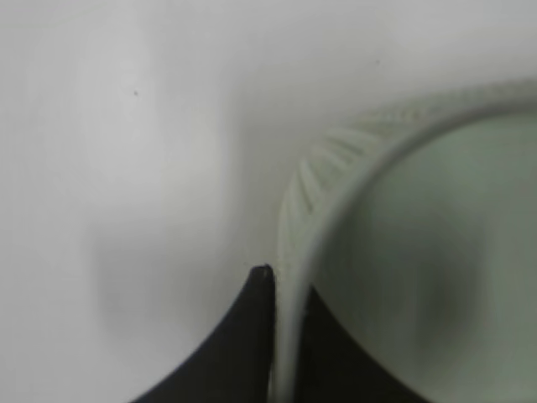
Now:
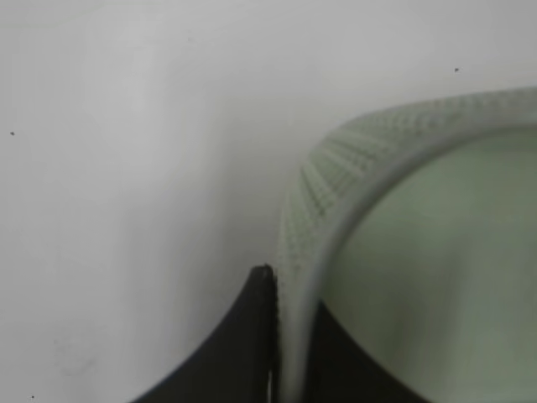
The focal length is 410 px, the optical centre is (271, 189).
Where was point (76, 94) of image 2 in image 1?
out of view
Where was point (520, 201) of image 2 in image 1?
out of view
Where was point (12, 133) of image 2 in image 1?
out of view
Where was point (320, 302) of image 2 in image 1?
on the gripper
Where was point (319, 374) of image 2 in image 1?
on the gripper
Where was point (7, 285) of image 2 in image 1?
out of view
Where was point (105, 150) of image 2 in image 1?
out of view
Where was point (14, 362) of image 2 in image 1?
out of view
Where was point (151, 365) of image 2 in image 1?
out of view
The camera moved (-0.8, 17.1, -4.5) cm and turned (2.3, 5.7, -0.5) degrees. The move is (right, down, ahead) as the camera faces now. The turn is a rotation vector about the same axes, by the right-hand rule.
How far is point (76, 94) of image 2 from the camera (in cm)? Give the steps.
Same point in image 1: out of view, so can't triangulate
Depth ≈ 20.8 cm
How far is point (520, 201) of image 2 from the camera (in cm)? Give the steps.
Same point in image 1: out of view, so can't triangulate
Depth ≈ 15.9 cm
